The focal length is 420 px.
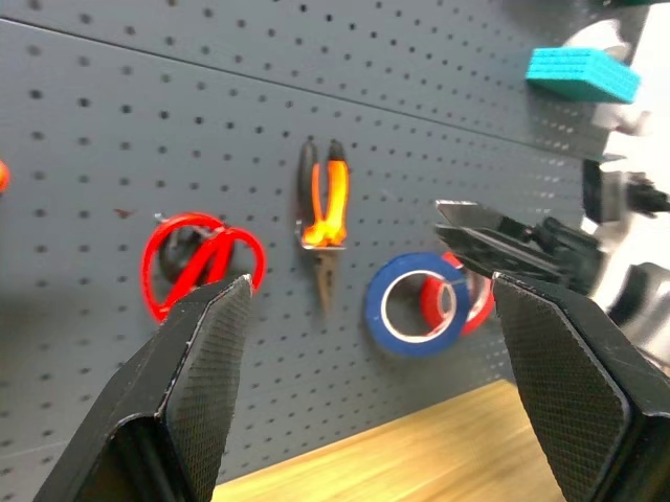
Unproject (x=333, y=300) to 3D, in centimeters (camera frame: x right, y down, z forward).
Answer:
(0.0, 5.2, 44.1)

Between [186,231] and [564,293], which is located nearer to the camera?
[564,293]

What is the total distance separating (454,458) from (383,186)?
0.337 meters

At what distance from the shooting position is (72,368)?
313mm

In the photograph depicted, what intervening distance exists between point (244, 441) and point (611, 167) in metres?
0.416

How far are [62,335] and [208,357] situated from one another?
28.9 centimetres

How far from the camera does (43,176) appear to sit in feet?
0.877

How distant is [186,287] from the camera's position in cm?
30.0

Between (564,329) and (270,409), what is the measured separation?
0.424 meters

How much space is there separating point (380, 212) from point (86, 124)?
277mm

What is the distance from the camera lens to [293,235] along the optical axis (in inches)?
15.15

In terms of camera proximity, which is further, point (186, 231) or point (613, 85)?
point (613, 85)

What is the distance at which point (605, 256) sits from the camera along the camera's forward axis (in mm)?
248

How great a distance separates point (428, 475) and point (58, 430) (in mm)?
371

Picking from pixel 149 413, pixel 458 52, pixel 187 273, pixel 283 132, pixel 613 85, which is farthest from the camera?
pixel 613 85

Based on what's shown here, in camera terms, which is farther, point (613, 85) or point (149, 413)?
point (613, 85)

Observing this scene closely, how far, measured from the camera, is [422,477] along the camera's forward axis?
0.460 m

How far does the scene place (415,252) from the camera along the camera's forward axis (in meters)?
0.486

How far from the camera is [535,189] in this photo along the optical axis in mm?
608

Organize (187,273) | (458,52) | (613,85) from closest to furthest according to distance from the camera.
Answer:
(187,273)
(458,52)
(613,85)

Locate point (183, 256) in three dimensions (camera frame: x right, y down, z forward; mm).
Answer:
(-115, 4, 320)

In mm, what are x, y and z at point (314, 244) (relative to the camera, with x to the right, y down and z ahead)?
(-17, -7, 384)

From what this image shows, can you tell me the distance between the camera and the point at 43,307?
28.9 centimetres
